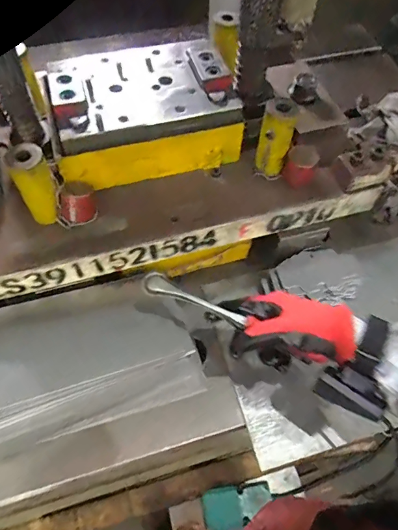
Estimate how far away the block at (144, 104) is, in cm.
54.0
